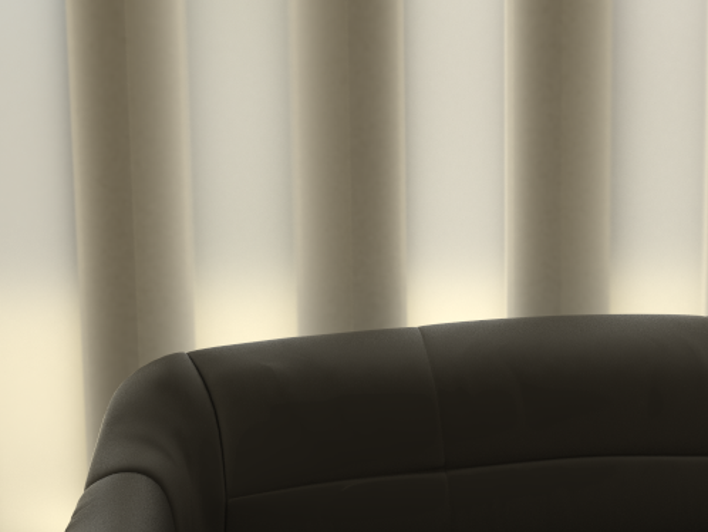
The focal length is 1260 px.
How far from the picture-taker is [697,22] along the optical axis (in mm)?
3235

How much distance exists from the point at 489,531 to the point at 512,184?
90 centimetres

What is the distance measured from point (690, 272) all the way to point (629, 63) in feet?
1.90

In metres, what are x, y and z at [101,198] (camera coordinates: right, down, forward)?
(-0.63, -0.17, 3.16)

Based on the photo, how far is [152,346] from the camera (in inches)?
127

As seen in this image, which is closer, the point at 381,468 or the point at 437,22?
the point at 381,468

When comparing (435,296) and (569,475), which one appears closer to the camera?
(569,475)

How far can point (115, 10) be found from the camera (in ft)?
10.2

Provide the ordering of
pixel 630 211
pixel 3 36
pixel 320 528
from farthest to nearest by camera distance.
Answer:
pixel 630 211 → pixel 3 36 → pixel 320 528

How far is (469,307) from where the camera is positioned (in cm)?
329

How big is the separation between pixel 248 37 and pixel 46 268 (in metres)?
0.77

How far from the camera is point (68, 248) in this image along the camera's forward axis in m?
3.17

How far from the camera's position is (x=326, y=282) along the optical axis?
10.7 feet

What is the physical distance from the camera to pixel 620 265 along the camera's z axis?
130 inches

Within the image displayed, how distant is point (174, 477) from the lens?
2.82 meters

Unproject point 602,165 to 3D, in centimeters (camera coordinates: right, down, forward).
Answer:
(65, -26, 327)

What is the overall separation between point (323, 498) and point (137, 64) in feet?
3.79

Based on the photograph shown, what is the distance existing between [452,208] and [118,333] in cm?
91

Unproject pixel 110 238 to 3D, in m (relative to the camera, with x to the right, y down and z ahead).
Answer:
(-0.61, -0.07, 3.18)

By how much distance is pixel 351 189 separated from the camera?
3.22 meters

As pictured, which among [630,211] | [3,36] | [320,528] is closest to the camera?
[320,528]

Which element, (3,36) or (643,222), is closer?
(3,36)

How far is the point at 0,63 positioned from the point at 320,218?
0.87 meters
